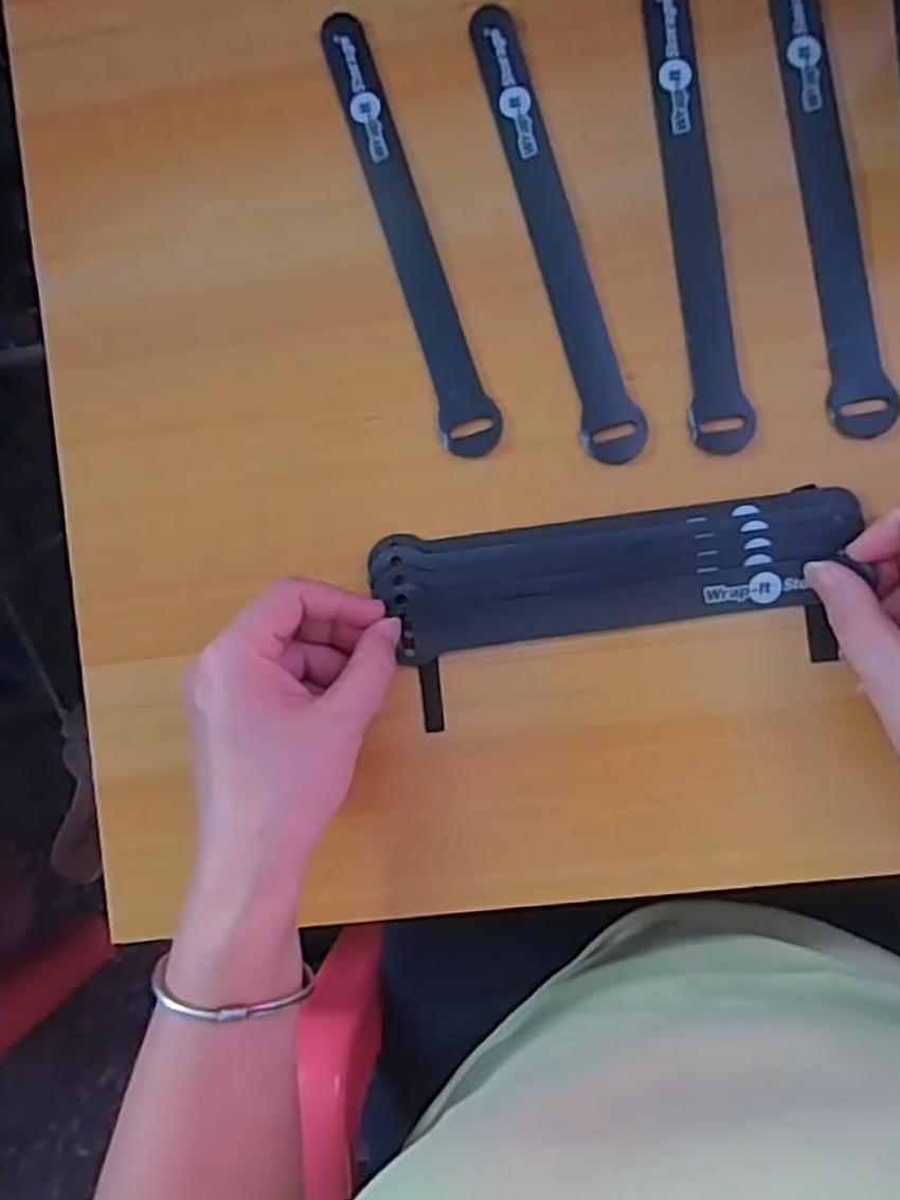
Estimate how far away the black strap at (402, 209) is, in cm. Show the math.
Opposite edges: (344, 13), (481, 457)
Physical size: about 20.3 cm
Size in the image = sqrt((481 - 344)^2 + (457 - 13)^2) = 465 px
Focal length: about 800 px
Depth = focal length * physical size / size in the image = 800 * 20.3 / 465 = 34.9 cm
